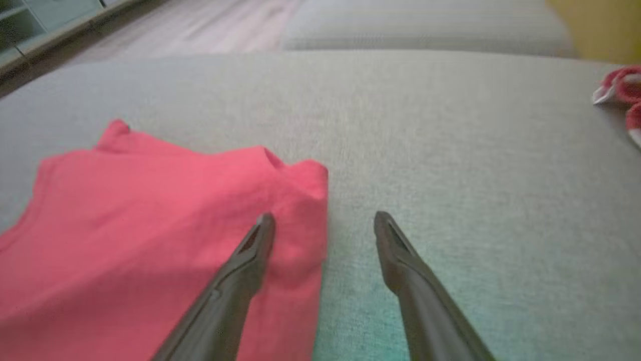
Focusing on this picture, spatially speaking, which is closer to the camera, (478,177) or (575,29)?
(478,177)

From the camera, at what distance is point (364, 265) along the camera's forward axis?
0.443ft

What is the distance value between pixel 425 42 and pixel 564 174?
36.4 centimetres

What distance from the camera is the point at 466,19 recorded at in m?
0.412

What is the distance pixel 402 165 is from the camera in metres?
0.171

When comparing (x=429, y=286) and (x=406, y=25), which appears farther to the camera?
(x=406, y=25)

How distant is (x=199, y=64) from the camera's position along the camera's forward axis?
1.016ft

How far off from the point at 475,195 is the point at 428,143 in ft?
0.169

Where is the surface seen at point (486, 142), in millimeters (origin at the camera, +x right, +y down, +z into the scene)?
(121, -42, 179)

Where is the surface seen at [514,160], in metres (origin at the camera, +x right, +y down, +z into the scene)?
(0.134, -0.028, 0.168)

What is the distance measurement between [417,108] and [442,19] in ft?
1.119

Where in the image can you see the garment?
[140,235]

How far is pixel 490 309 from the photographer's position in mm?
118

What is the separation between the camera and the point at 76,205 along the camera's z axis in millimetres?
137

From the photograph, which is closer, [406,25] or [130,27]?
[406,25]

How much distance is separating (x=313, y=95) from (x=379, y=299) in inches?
7.40

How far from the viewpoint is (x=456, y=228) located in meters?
0.142

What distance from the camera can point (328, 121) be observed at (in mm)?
205
